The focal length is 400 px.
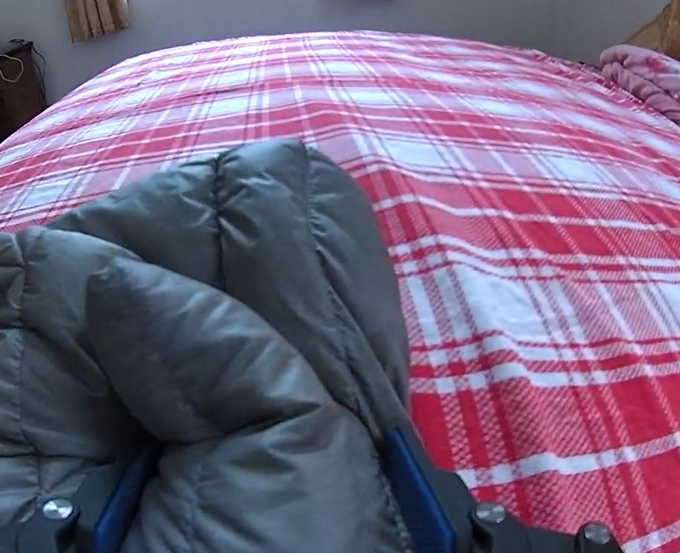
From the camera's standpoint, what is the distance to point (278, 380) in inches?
3.90

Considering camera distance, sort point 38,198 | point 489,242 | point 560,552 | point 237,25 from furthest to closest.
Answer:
point 237,25 → point 38,198 → point 489,242 → point 560,552

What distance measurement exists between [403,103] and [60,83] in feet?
6.944

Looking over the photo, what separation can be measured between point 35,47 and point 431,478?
245.4 centimetres

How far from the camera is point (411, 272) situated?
0.210 m

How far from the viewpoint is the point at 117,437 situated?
10.3 centimetres

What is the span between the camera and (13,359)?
103mm

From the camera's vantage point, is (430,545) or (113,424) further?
(113,424)

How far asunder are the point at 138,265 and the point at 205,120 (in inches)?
14.37

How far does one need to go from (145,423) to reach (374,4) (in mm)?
2000

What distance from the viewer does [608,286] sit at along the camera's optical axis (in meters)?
0.209

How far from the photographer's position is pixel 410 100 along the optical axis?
1.466 feet

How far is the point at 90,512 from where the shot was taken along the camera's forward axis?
2.48 inches

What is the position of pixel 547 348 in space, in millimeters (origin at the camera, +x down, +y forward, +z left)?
(31, 173, -101)

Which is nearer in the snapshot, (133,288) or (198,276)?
(133,288)

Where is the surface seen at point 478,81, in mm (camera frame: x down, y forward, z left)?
(-312, 563, -229)

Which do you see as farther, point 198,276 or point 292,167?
point 292,167

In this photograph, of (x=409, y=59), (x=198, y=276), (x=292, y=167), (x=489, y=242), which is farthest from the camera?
(x=409, y=59)

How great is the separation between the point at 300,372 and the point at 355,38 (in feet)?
3.299

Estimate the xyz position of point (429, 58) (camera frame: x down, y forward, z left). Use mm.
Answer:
(-426, 690, -188)

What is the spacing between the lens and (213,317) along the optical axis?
104mm

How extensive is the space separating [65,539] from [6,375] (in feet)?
0.257

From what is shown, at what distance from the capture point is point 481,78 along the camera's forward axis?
59.0 cm
